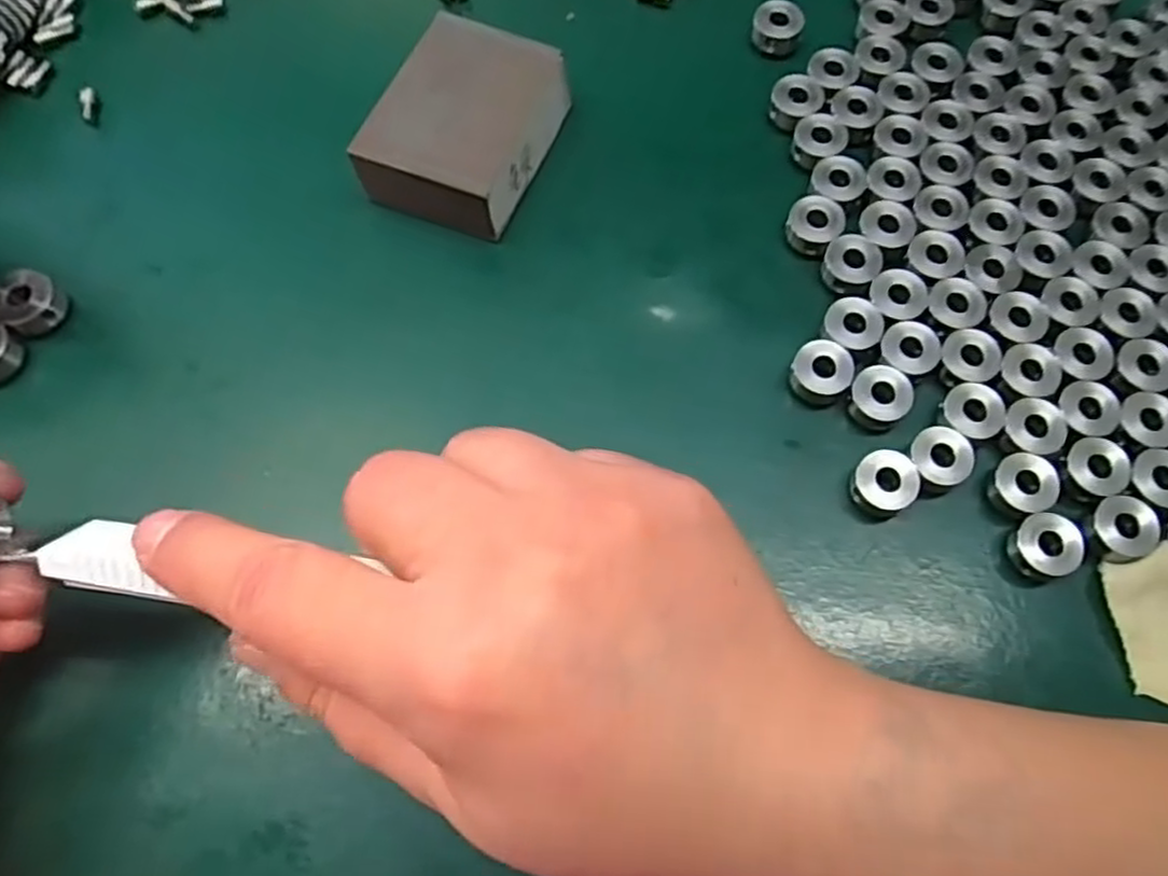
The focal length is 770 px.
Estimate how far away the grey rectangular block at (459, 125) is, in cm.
27.1
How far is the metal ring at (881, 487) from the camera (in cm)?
24.1
